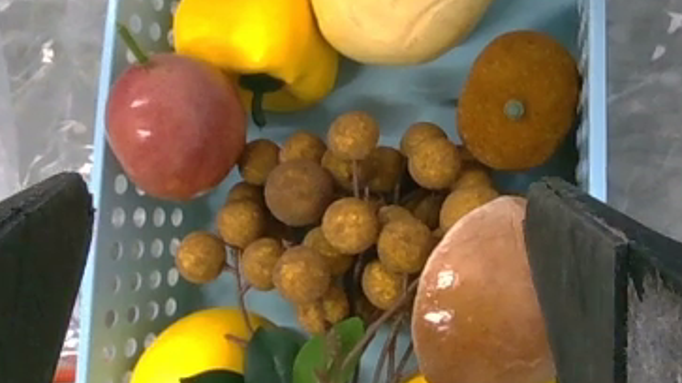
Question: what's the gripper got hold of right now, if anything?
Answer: Nothing gripped, fingers are open

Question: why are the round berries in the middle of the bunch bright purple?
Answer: They aren't purple, the round berries in the bunch are golden brown.

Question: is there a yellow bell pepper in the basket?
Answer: Yes, there's a yellow bell pepper near the top of the basket.

Question: Can you tell whether the dark red apple near [177, 124] is broader than 10 centimetres?
Answer: no

Question: Along the viewing direction, how far away is the dark red apple near [177, 124] (cm)? No need to be exact. Don't use digits.
Answer: twenty-nine centimetres

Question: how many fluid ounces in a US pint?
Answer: A US pint is 16 US fluid ounces.

